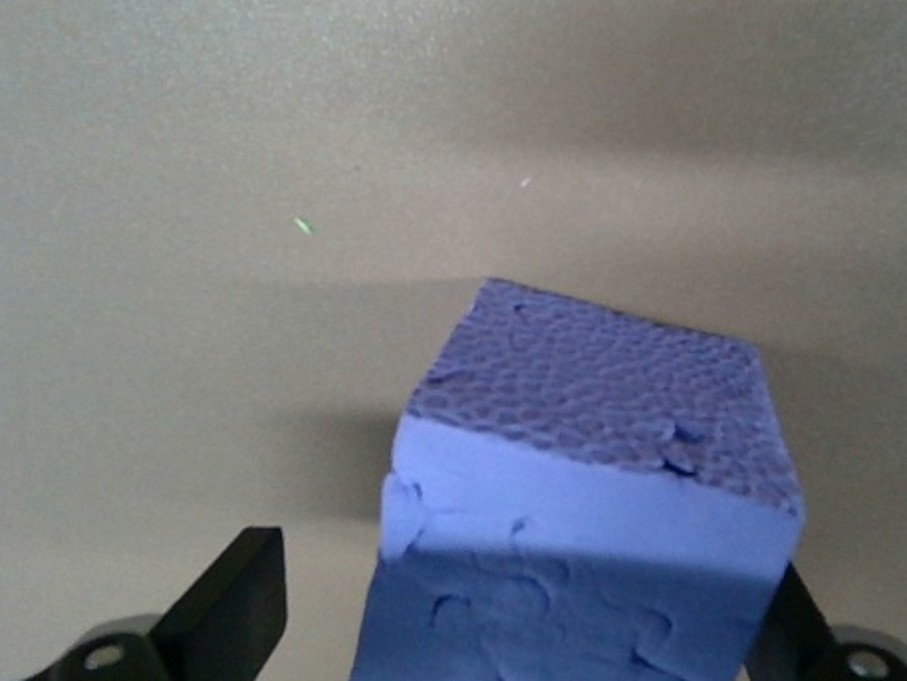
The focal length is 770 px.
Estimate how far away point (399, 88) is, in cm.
15.4
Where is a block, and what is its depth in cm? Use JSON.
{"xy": [596, 511], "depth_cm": 11.1}
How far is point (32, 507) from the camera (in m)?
0.20
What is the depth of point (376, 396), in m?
0.18
